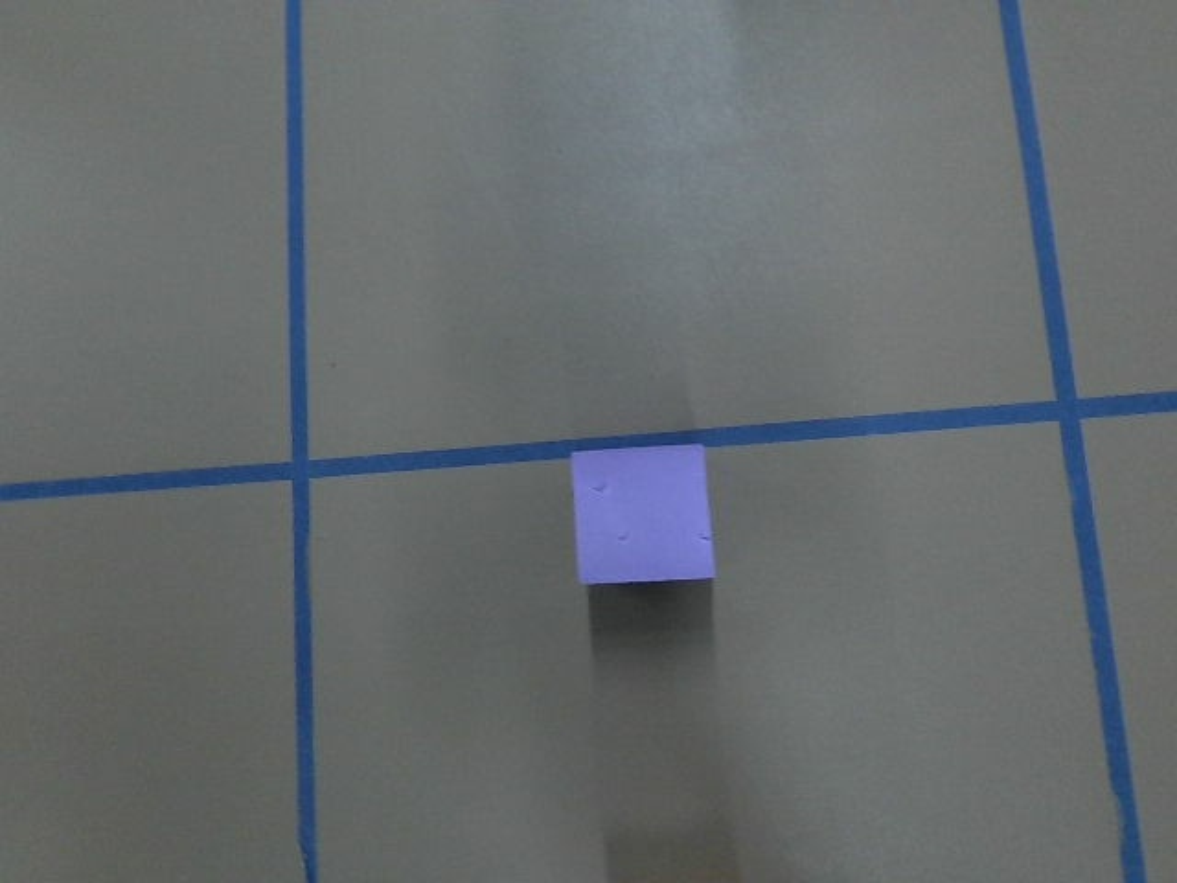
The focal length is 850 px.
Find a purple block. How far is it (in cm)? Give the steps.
Pixel: (644, 514)
Endpoints: (577, 518), (709, 511)
Apparent size = √((709 - 577)² + (518 - 511)²) = 132 px
Real size ≈ 6.0 cm
Depth = focal length × real size / apparent size = 850 × 6.0 / 132 = 38.6 cm
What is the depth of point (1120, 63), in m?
0.44
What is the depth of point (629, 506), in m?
0.39
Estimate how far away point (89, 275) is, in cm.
50.2
